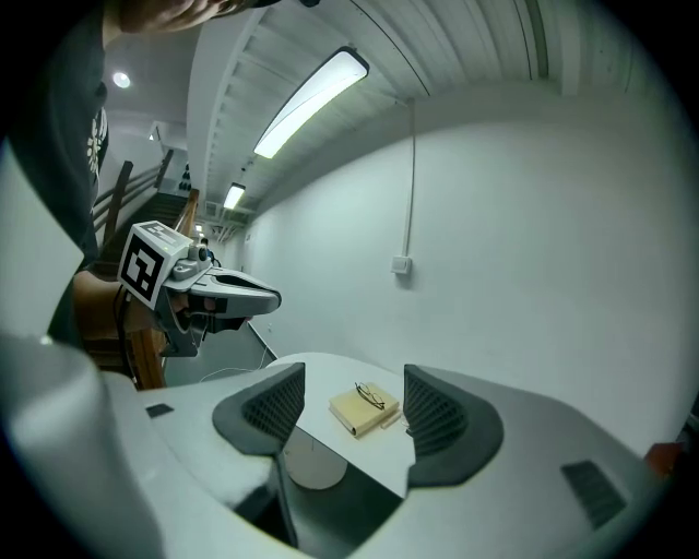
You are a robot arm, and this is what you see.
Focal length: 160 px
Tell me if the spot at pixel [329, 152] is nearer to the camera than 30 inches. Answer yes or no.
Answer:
no
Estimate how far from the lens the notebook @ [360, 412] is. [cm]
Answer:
about 49.3 centimetres
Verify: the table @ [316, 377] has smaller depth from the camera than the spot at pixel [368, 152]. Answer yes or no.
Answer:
yes
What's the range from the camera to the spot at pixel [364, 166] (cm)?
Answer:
about 109.0 centimetres
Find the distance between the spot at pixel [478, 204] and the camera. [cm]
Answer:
about 59.8 centimetres
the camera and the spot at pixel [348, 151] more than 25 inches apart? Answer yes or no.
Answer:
yes
